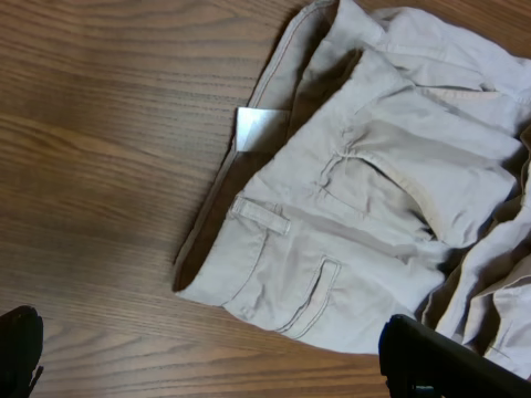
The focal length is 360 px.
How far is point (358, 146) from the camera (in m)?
0.263
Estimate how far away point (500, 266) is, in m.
0.332
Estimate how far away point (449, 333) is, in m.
0.330
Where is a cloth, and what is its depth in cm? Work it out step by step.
Pixel: (405, 100)
Edge pixels: (299, 338), (442, 22)
Size in pixels = √((442 − 299)² + (338 − 22)²) = 347 px
Physical size ≈ 28.2 cm
Distance = focal length × physical size ÷ size in pixels = 360 × 28.2 ÷ 347 = 29.3 cm
